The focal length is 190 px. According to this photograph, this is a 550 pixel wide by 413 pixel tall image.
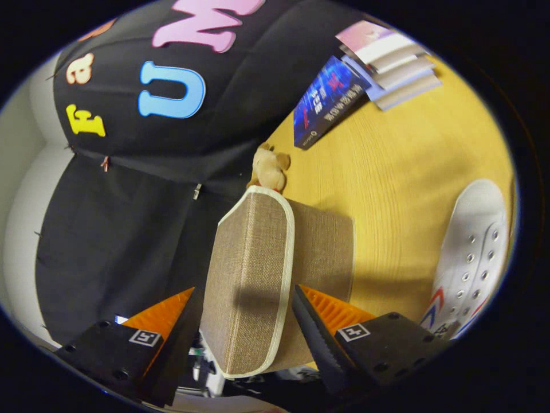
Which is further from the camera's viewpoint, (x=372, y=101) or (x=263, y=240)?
(x=372, y=101)

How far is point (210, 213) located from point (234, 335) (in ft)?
3.30

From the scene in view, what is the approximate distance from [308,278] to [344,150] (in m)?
0.28

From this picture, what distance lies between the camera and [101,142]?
0.75 meters

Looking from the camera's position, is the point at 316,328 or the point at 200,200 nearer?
the point at 316,328

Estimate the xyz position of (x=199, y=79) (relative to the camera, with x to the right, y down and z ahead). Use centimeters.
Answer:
(-25.1, -54.5, 49.6)

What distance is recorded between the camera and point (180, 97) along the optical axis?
571 mm

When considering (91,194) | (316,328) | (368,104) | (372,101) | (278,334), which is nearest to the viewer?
(316,328)

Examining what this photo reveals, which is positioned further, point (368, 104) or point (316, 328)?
point (368, 104)

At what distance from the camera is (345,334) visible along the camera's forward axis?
65 mm

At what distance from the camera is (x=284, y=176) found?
51.7cm

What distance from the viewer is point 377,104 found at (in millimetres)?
234

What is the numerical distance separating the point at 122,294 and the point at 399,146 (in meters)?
1.24

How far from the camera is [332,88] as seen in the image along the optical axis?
11.56 inches

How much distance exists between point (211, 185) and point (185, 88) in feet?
2.29

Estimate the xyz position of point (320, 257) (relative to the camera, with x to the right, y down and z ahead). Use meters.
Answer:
(0.058, 0.071, 0.219)

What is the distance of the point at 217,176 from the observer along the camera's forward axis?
1104mm

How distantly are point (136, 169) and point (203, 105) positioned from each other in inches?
28.35

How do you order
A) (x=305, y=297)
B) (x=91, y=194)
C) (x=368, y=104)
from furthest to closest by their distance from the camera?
(x=91, y=194) > (x=368, y=104) > (x=305, y=297)

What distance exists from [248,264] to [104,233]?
109.9 centimetres

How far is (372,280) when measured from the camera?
21.6cm

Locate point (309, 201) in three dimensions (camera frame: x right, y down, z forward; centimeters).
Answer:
(7.8, -1.3, 41.5)

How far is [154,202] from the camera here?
949 mm
